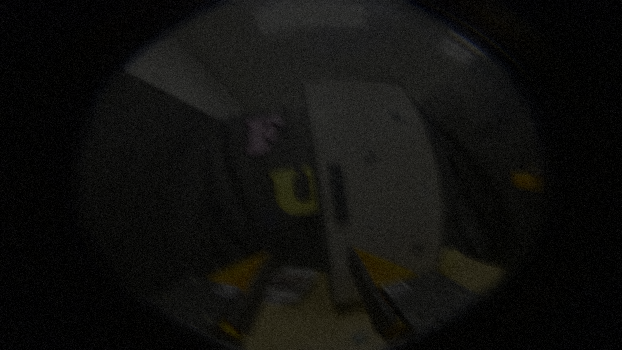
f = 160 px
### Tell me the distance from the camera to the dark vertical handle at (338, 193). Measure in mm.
354

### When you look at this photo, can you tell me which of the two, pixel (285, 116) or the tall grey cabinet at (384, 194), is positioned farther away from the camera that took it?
pixel (285, 116)

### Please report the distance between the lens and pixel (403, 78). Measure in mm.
1286

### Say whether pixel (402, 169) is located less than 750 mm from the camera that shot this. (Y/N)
Y

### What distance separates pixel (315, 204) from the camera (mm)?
935

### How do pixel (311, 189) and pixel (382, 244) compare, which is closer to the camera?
pixel (382, 244)

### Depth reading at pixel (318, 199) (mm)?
404

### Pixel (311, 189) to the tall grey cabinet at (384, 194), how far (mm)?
631

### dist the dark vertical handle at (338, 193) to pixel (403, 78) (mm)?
2019

